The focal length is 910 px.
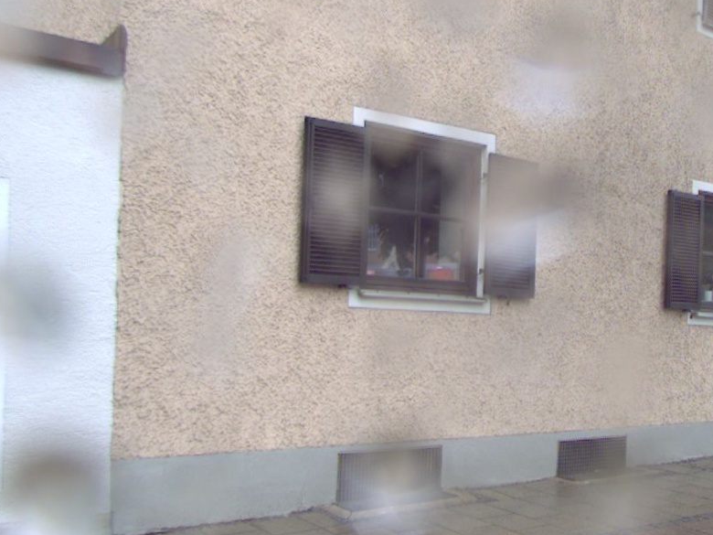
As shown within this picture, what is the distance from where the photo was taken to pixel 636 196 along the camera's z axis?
850cm

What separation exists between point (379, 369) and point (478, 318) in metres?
1.05

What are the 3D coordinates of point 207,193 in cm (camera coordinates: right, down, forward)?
(-98, -47, 616)

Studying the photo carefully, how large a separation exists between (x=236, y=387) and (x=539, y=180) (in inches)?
126

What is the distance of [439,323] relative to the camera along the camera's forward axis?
284 inches

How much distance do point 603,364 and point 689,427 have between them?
144cm

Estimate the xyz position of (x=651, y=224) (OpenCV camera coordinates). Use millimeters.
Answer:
(2860, -401, 8623)

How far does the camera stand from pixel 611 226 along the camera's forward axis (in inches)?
327

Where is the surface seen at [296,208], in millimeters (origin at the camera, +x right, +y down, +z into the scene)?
(-414, -396, 6517)

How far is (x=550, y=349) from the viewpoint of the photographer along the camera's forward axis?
310 inches

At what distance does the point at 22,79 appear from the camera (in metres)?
5.58

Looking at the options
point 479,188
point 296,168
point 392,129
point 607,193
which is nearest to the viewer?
point 296,168

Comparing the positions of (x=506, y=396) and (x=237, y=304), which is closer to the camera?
(x=237, y=304)

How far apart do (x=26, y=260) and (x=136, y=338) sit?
0.80 m

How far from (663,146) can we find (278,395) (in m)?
4.68

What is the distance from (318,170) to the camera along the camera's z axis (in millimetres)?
6534

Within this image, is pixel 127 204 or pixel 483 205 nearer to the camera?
pixel 127 204

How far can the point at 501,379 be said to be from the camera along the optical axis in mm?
7542

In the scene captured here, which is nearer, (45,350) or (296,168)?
(45,350)

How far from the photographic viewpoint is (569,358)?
7.99 metres

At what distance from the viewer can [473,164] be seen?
7540 millimetres

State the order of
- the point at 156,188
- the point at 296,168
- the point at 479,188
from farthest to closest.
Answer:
the point at 479,188 > the point at 296,168 > the point at 156,188

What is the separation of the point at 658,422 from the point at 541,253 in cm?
224
